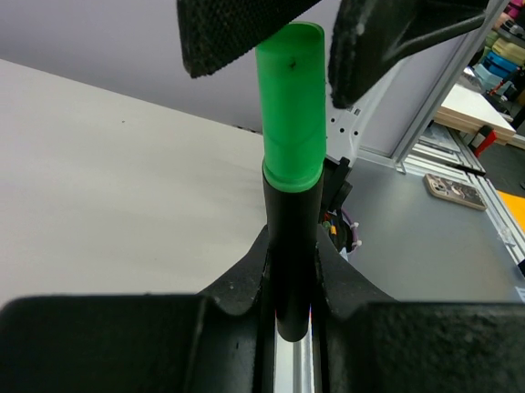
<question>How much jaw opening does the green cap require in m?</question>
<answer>Roughly 0.014 metres.</answer>
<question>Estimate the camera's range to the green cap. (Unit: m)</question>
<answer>Somewhere near 0.070 metres.</answer>
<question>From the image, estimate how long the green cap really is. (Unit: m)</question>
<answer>Maybe 0.038 metres.</answer>
